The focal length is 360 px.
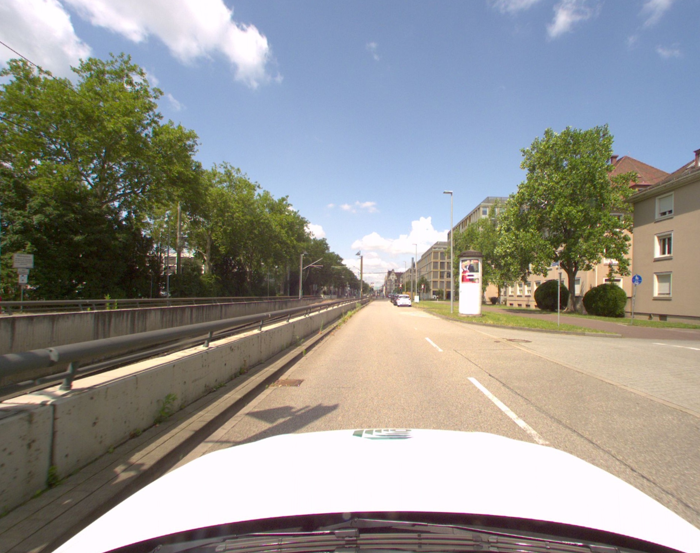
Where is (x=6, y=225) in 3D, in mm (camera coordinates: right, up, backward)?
(-20919, 3005, -24019)

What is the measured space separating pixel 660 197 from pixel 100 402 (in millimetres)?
35677

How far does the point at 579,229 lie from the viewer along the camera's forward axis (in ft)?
87.7

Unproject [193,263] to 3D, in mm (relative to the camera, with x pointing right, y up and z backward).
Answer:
(-17114, 1303, -41542)

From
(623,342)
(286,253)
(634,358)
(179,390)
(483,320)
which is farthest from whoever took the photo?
(286,253)

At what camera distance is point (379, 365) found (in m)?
8.01

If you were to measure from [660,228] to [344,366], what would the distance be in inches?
1205

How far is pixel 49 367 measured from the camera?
2.75 m

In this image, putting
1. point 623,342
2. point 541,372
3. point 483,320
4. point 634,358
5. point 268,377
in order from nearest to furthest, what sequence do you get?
point 268,377, point 541,372, point 634,358, point 623,342, point 483,320

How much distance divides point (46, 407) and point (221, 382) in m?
2.90

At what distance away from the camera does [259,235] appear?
169 feet

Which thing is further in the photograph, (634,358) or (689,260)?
(689,260)

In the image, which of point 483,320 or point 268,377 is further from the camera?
point 483,320

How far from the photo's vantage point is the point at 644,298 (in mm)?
27347

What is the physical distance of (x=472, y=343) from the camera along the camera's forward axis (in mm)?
11293

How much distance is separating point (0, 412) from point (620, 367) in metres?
9.68

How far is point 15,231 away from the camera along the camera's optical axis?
22900 mm

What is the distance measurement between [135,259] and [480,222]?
4093 centimetres

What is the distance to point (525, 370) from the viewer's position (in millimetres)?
7034

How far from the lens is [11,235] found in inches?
932

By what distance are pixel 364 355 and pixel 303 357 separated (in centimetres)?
154

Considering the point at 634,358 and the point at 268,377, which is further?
the point at 634,358

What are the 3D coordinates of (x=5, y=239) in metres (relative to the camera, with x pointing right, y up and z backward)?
(-20.05, 2.05, -22.88)
